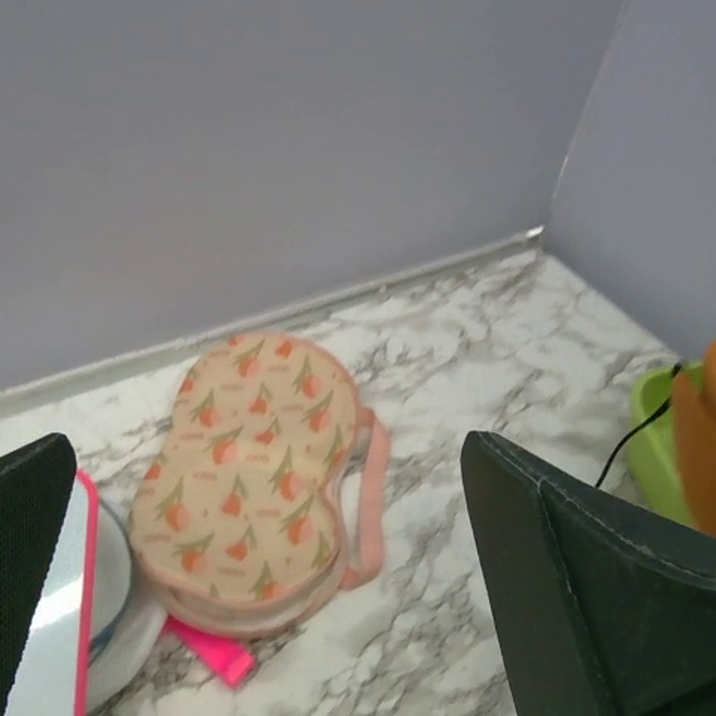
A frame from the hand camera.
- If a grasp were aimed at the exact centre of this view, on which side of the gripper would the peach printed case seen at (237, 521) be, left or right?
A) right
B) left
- B)
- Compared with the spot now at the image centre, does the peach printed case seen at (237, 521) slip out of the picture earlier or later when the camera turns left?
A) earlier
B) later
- B)
